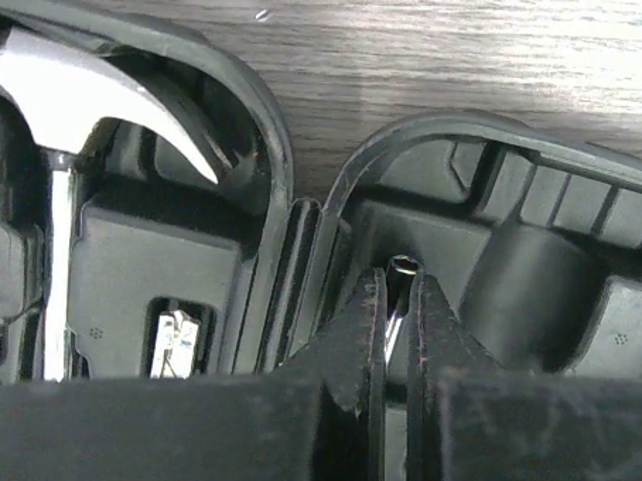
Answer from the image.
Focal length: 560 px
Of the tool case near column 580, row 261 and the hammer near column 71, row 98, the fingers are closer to the tool case.
